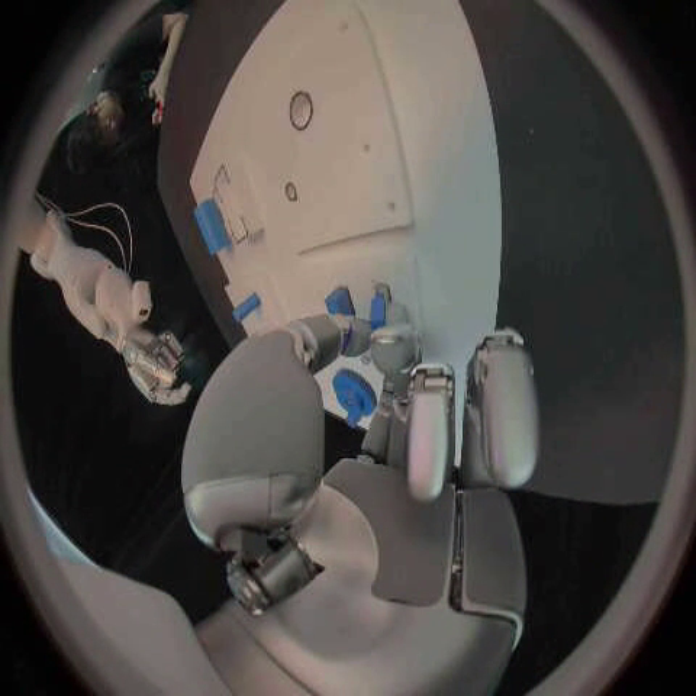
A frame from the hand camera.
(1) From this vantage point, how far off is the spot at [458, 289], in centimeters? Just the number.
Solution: 11.3
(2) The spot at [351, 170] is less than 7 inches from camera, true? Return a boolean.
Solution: true
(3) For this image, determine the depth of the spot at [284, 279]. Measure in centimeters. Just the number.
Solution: 20.2
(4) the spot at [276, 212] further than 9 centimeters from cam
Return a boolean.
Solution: true
